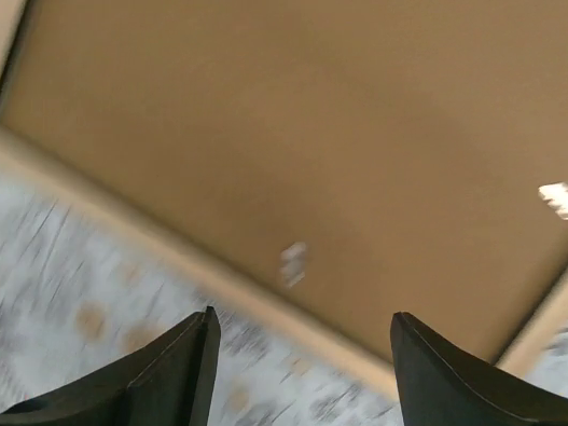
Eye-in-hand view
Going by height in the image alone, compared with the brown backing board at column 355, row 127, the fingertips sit lower.
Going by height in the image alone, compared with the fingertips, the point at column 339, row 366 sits lower.
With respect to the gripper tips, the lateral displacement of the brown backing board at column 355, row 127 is 2.5cm to the right.
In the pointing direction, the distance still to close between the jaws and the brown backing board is 12.7cm.
